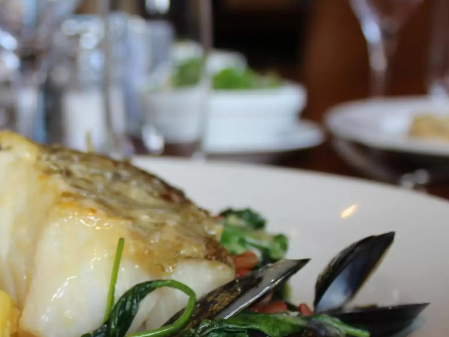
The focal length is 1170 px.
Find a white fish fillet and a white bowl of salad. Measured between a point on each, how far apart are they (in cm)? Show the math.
White fish fillet: at (77, 238), depth ≈ 35.6 cm
White bowl of salad: at (227, 107), depth ≈ 69.6 cm
Offset in the image plane ≈ 12.4 cm
Depth offset = 69.6 - 35.6 = 34.0 cm
Straight-line distance = √(offset in the image plane² + depth offset²) = √(12.4² + 34.0²) = 36.2 cm
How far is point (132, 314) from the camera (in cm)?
35.4
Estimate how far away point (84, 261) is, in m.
0.355
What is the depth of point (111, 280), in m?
0.354
